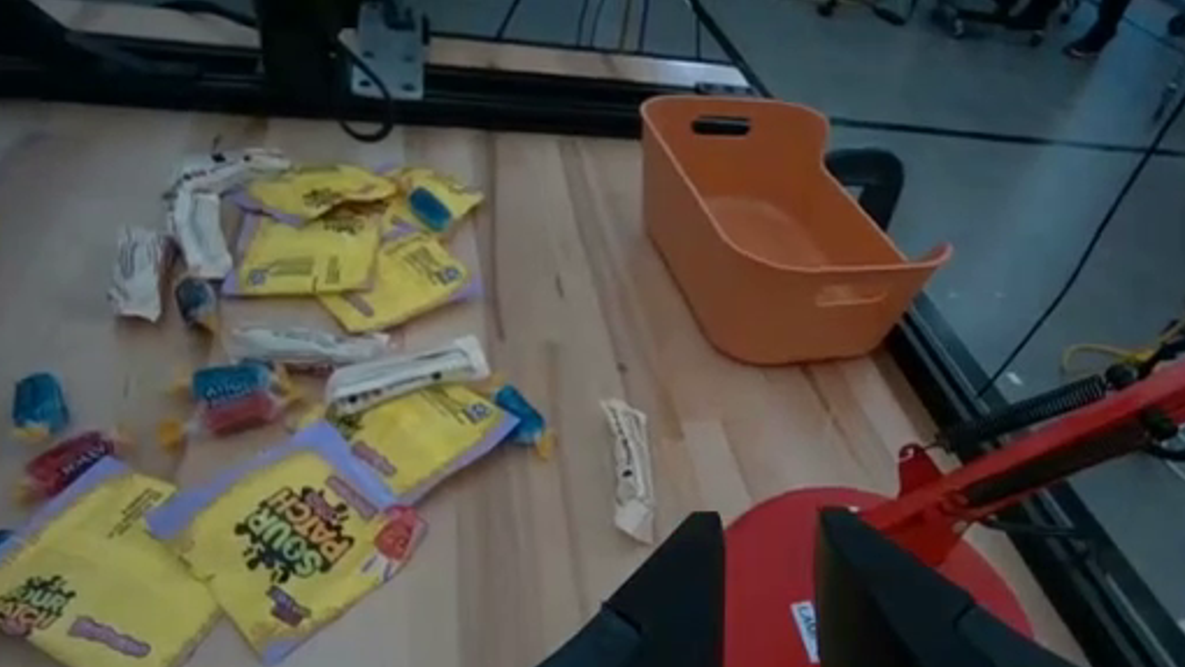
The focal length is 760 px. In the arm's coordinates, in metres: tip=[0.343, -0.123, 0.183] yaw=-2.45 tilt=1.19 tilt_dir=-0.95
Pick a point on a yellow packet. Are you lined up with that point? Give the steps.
Yellow packet: pixel (80, 586)
Going straight down, the gripper lands: below the picture
Gap right in the picture: about -0.196 m
Gap up in the picture: about 0.085 m
Picture right, in the arm's axes = (cos(yaw), sin(yaw)) = (cos(-2.45), sin(-2.45)) = (-0.770, -0.638)
Picture up, in the arm's axes = (-sin(yaw), cos(yaw)) = (0.638, -0.770)
Move = gap right * picture right + gap up * picture up = -0.196 * (-0.770, -0.638) + 0.085 * (0.638, -0.770) = (0.205, 0.060) m
Target = tip + move = (0.343, -0.123) + (0.205, 0.060) = (0.548, -0.063) m
Distance to move = sqrt(0.205^2 + 0.060^2) = 0.214 m
Lined up (within 0.02 m)? 0.214 >= 0.02, so no
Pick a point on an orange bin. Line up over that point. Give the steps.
Orange bin: pixel (798, 280)
Going straight down, the gripper lands: below the picture
Gap right in the picture: about 0.073 m
Gap up in the picture: about 0.268 m
Picture right, in the arm's axes = (cos(yaw), sin(yaw)) = (cos(-2.45), sin(-2.45)) = (-0.770, -0.638)
Picture up, in the arm's axes = (-sin(yaw), cos(yaw)) = (0.638, -0.770)
Move = gap right * picture right + gap up * picture up = 0.073 * (-0.770, -0.638) + 0.268 * (0.638, -0.770) = (0.115, -0.253) m
Target = tip + move = (0.343, -0.123) + (0.115, -0.253) = (0.458, -0.376) m
Distance to move = sqrt(0.115^2 + (-0.253)^2) = 0.278 m
Lined up before moving (within 0.02 m)? 0.278 >= 0.02, so no
